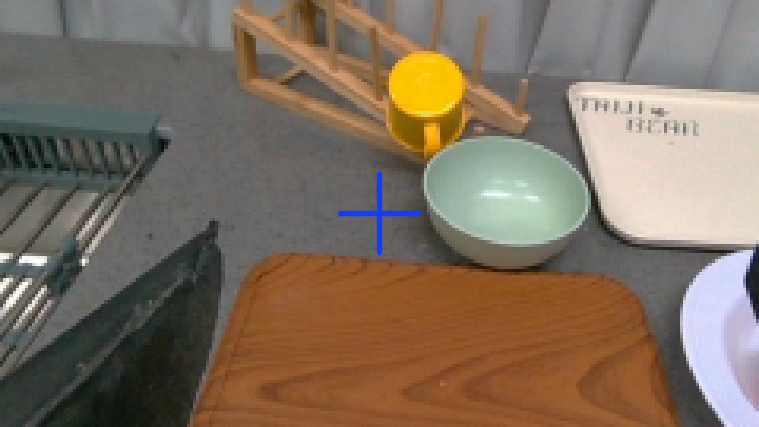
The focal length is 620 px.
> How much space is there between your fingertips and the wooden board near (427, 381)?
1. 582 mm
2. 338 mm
2. 338 mm
